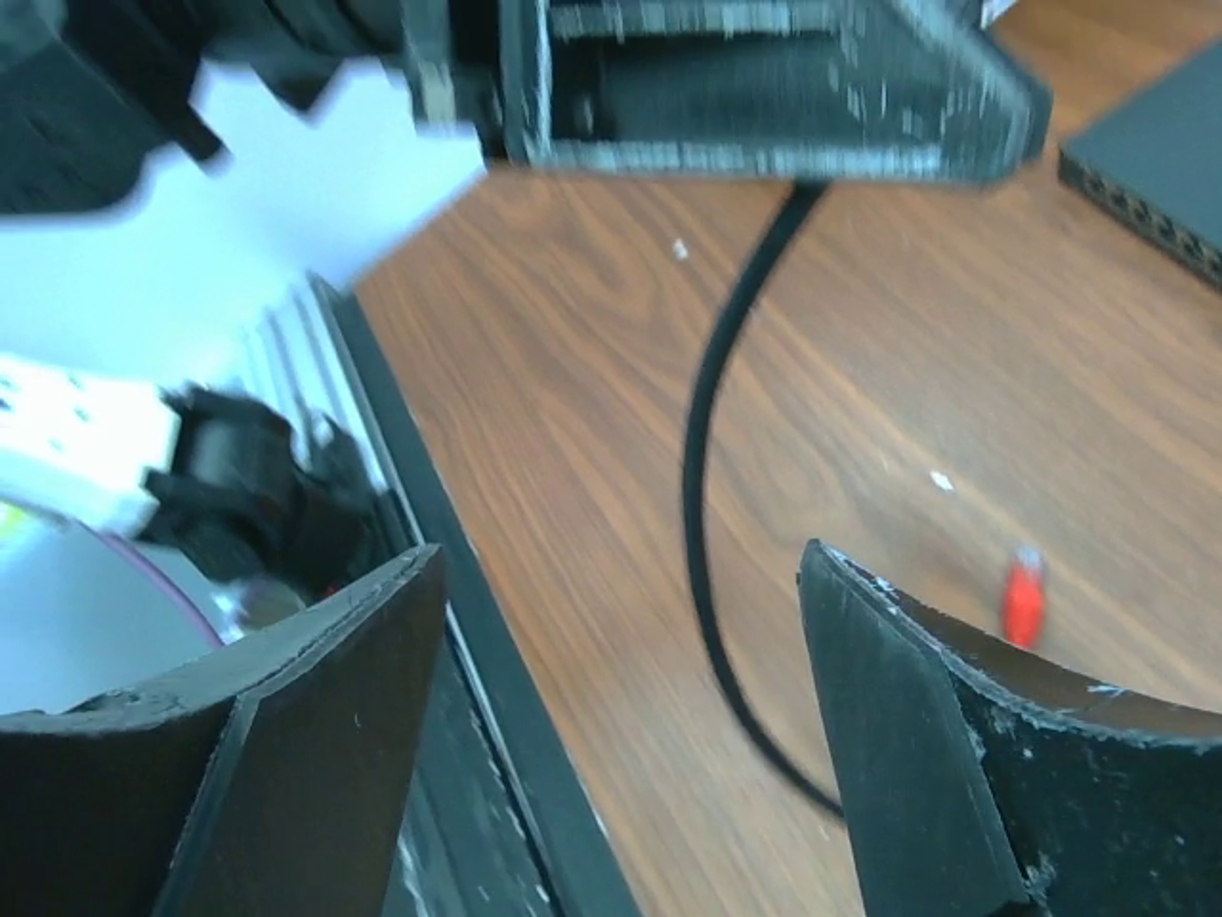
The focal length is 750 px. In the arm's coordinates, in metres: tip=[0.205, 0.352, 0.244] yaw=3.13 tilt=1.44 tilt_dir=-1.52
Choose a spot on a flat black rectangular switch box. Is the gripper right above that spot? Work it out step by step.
Flat black rectangular switch box: pixel (1152, 148)
Going straight down, the gripper lands at: (847, 757)
Error right in the image ≈ 0.191 m
Error up in the image ≈ 0.254 m
Image right, in the arm's axes = (cos(yaw), sin(yaw)) = (cos(3.13), sin(3.13)) = (-1.000, 0.012)
Image up, in the arm's axes = (-sin(yaw), cos(yaw)) = (-0.012, -1.000)
Move = error right × image right + error up × image up = 0.191 × (-1.000, 0.012) + 0.254 × (-0.012, -1.000) = (-0.194, -0.252) m
Goal = tip + move = (0.205, 0.352) + (-0.194, -0.252) = (0.011, 0.100) m
Distance to move = √((-0.194)² + (-0.252)²) = 0.318 m
Lined up (within 0.02 m)? 0.318 ≥ 0.02, so no
